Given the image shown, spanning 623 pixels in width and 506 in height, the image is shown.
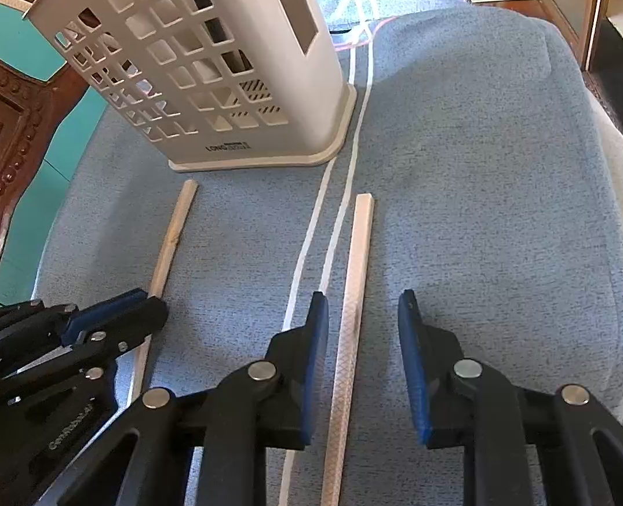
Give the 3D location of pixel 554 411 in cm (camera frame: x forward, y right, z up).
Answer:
(5.8, 4.9, -3.6)

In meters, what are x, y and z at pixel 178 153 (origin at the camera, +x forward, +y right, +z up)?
(0.220, -0.090, 0.063)

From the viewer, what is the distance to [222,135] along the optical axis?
0.188 m

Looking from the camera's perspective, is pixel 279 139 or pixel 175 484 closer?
pixel 175 484

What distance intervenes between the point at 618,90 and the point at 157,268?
3.190 ft

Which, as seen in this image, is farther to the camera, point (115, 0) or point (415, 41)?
point (415, 41)

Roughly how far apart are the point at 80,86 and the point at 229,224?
227mm

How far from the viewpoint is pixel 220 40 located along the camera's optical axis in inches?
4.94

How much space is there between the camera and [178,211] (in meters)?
0.209

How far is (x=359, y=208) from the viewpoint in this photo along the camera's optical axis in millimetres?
158

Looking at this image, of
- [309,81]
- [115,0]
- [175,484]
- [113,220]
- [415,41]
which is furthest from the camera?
[113,220]

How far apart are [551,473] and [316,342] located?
0.222 ft

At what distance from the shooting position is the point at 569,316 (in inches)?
4.04

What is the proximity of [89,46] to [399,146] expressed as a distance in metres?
0.170

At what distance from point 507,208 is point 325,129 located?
98mm

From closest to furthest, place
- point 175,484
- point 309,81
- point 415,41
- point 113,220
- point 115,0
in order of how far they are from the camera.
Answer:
point 175,484, point 115,0, point 309,81, point 415,41, point 113,220

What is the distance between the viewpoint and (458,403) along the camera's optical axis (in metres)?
0.069

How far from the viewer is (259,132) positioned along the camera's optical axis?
6.98 inches

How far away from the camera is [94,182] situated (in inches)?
9.81

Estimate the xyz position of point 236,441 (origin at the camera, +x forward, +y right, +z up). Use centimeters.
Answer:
(6.0, -1.5, -3.6)

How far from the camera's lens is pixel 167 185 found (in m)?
0.233

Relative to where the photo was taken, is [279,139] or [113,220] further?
[113,220]

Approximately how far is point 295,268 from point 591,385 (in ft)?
0.435
